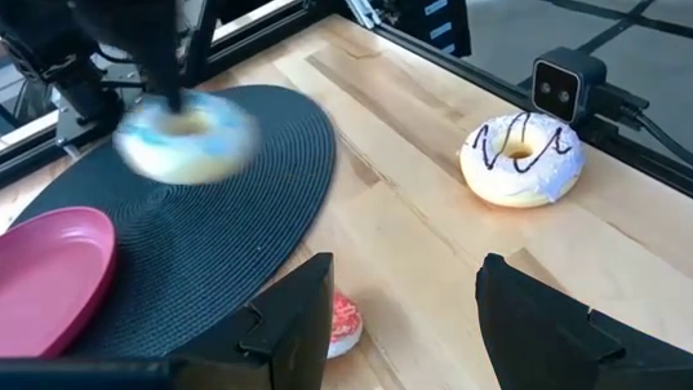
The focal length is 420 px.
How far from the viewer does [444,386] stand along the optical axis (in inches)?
8.83

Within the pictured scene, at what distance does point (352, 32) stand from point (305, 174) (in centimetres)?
28.3

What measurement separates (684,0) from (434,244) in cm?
215.5

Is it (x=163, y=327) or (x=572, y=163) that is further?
(x=163, y=327)

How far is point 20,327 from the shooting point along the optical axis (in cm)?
37.1

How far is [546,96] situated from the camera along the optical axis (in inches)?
12.71

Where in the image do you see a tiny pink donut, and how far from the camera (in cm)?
[342, 323], 24.9 cm

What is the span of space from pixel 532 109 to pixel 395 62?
0.189 m

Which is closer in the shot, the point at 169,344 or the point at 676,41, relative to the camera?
the point at 169,344

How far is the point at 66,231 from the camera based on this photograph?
0.430m

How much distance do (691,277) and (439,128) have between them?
22.1cm

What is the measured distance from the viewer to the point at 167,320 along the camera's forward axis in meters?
0.324

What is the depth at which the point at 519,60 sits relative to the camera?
178.0cm

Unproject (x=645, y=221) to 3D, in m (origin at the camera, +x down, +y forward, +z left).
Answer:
(0.017, 0.250, -0.190)

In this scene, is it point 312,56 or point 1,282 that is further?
point 312,56

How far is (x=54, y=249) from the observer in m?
0.430

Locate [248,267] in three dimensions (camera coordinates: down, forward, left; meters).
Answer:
(0.058, 0.335, 0.077)

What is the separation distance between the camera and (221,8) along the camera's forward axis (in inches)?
23.51
